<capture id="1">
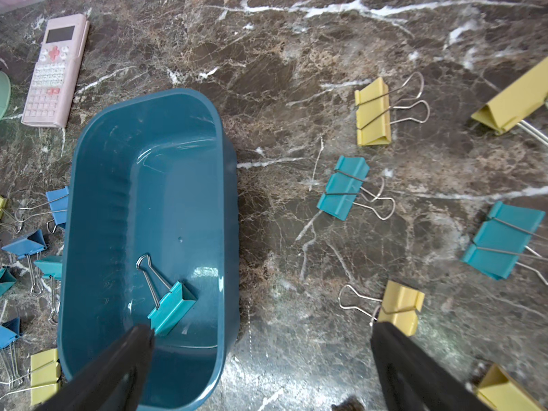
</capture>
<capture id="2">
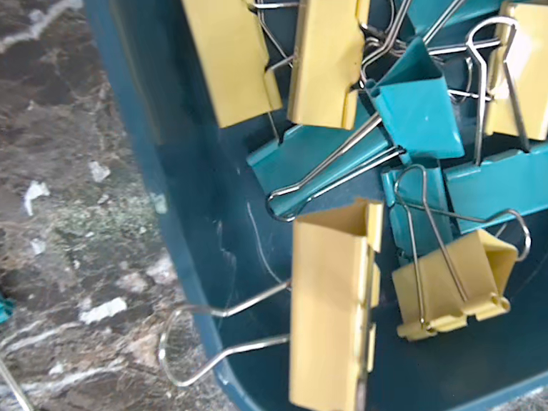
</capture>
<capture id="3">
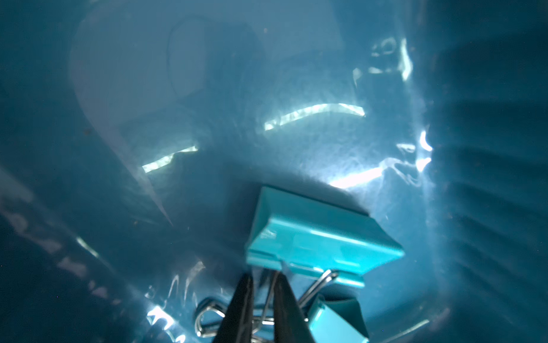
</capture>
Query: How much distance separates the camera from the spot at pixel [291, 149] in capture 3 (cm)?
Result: The distance between the lens and the spot at pixel [291, 149] in capture 3 is 6.8 cm.
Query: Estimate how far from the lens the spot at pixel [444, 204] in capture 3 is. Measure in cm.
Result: The distance from the camera to the spot at pixel [444, 204] in capture 3 is 8.0 cm.
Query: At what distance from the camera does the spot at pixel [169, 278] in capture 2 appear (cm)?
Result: The picture puts the spot at pixel [169, 278] in capture 2 at a depth of 21.3 cm.
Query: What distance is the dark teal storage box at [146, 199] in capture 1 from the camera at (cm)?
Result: The scene depth at the dark teal storage box at [146, 199] in capture 1 is 26.3 cm.
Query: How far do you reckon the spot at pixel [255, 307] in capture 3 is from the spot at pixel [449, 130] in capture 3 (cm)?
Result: Taking depth into account, the spot at pixel [255, 307] in capture 3 and the spot at pixel [449, 130] in capture 3 are 10.2 cm apart.
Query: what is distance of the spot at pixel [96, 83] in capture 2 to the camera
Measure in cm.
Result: Along the camera's viewing axis, the spot at pixel [96, 83] in capture 2 is 19.2 cm out.
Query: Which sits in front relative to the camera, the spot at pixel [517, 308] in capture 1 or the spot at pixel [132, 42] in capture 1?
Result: Looking at the spot at pixel [517, 308] in capture 1 and the spot at pixel [132, 42] in capture 1, the camera sits closer to the spot at pixel [517, 308] in capture 1.
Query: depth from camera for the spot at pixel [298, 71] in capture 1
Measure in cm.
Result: In camera coordinates, the spot at pixel [298, 71] in capture 1 has a depth of 24.8 cm.
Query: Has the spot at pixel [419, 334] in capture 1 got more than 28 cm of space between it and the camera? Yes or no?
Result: no
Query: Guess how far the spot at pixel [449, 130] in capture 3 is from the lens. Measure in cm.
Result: The distance between the lens and the spot at pixel [449, 130] in capture 3 is 6.6 cm.
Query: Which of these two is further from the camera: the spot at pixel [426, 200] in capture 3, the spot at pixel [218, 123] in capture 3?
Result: Of the spot at pixel [426, 200] in capture 3 and the spot at pixel [218, 123] in capture 3, the camera is farther from the spot at pixel [426, 200] in capture 3.
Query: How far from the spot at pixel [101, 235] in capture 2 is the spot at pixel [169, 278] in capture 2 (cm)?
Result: From the spot at pixel [169, 278] in capture 2 to the spot at pixel [101, 235] in capture 2 it is 3.1 cm.
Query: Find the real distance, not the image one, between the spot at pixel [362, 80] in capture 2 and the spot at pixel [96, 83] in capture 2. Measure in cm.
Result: The vector from the spot at pixel [362, 80] in capture 2 to the spot at pixel [96, 83] in capture 2 has a length of 10.0 cm.
